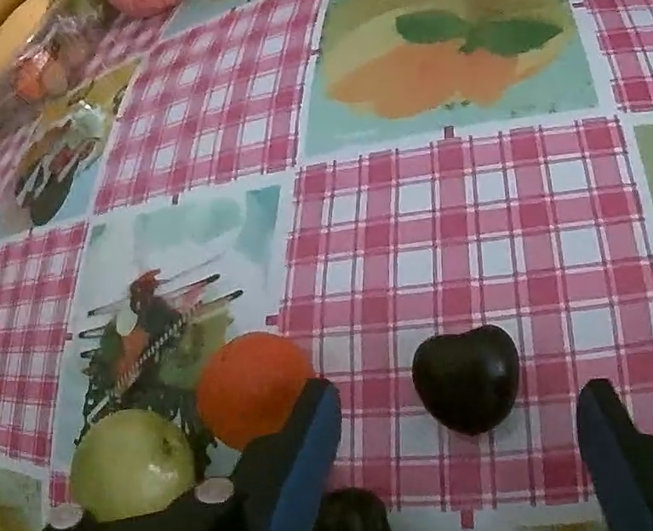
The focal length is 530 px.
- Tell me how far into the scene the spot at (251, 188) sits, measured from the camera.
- 209 mm
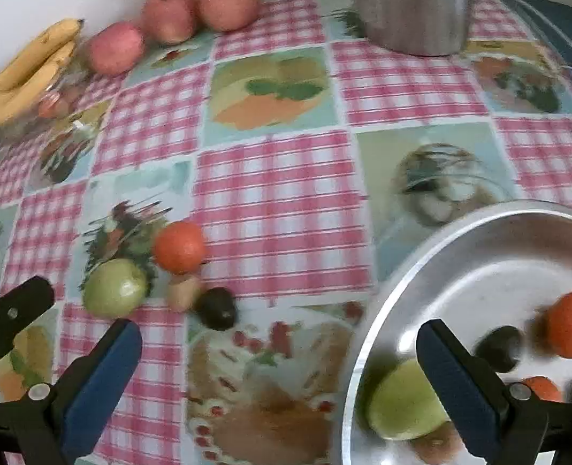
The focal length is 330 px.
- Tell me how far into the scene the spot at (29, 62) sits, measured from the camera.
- 299 mm
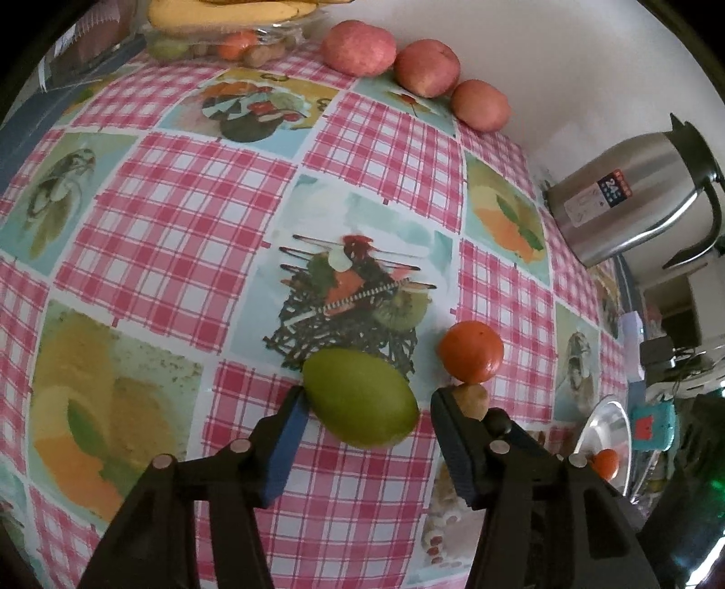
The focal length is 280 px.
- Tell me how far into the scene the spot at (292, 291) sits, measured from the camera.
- 137 mm
